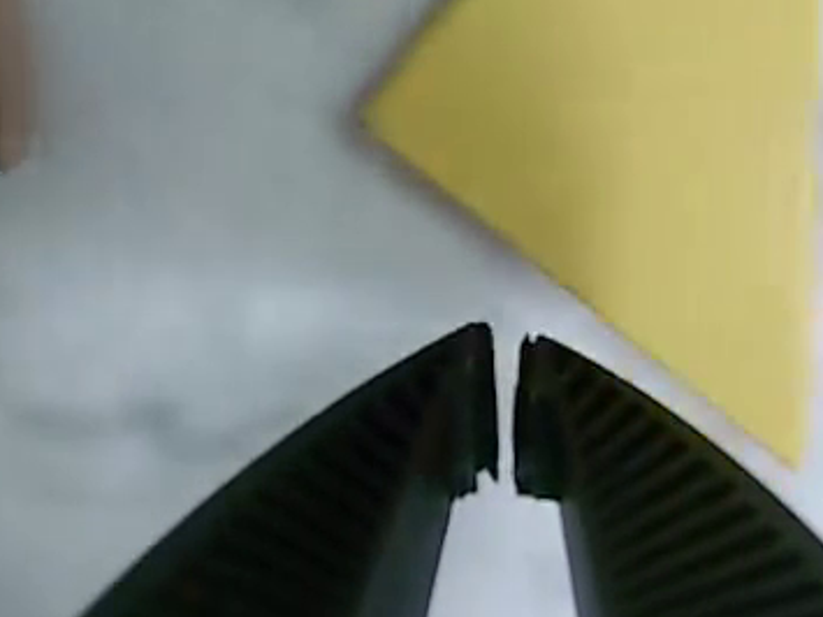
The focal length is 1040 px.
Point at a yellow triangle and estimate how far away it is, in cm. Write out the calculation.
Pixel: (606, 93)
Endpoints: (415, 48), (814, 58)
Size in the image = √((814 - 415)² + (58 - 48)²) = 399 px
True size ≈ 4.3 cm
Depth = focal length · true size / size in the image = 1040 · 4.3 / 399 = 11.2 cm
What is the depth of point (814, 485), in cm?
13.7
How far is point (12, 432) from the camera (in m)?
0.136
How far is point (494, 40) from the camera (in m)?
0.112
